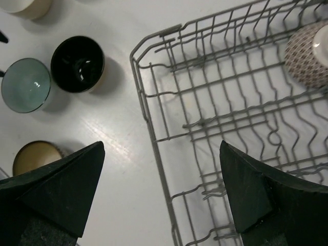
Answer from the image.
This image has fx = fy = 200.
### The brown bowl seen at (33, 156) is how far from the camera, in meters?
0.410 m, roughly.

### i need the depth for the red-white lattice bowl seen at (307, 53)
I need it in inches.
That's 12.9 in.

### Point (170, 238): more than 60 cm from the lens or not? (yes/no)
No

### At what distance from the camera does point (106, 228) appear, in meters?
It's about 0.410 m away.

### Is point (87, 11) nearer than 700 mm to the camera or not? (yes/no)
Yes

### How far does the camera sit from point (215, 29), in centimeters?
The camera is 41.1 cm from point (215, 29).

